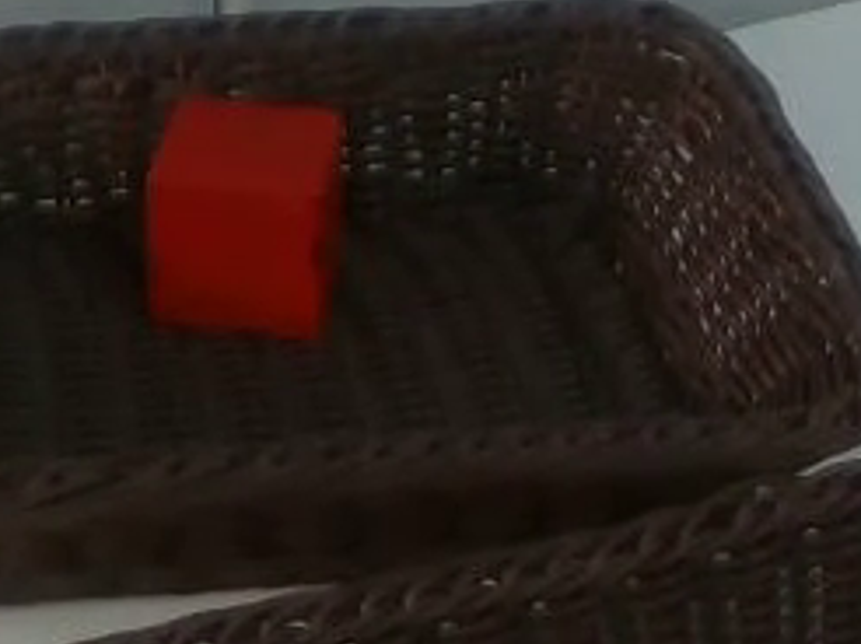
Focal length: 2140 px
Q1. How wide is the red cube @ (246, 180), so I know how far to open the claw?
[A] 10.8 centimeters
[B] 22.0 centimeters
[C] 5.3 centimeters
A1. [C]

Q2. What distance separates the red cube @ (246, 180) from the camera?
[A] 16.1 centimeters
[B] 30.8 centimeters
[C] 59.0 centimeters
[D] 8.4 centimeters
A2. [C]

